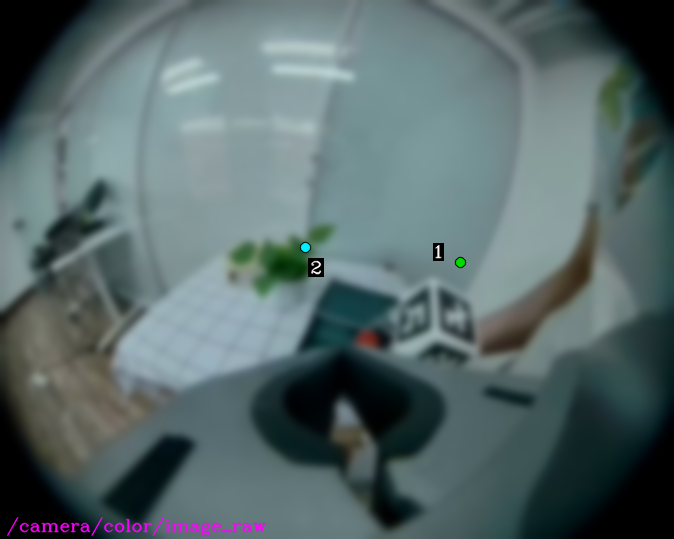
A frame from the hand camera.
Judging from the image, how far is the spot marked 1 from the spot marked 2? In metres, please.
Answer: ~0.942 meters
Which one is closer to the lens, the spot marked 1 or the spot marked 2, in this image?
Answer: the spot marked 2
